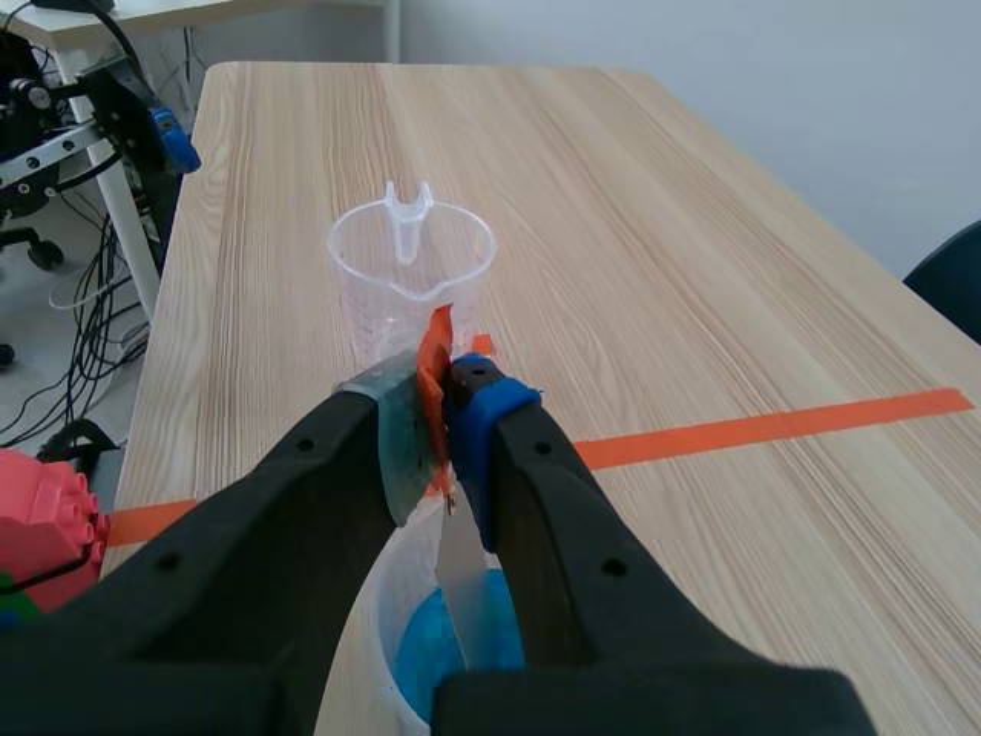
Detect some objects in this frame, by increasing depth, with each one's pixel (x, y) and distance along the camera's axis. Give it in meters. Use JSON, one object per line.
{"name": "red toy block", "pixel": [49, 515], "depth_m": 0.252}
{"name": "orange tape", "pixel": [137, 525], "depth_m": 0.286}
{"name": "orange tape", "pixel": [658, 445], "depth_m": 0.355}
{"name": "clear plastic cup", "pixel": [396, 261], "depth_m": 0.390}
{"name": "orange tape", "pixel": [482, 344], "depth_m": 0.407}
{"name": "dark chair", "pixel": [45, 255], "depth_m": 1.674}

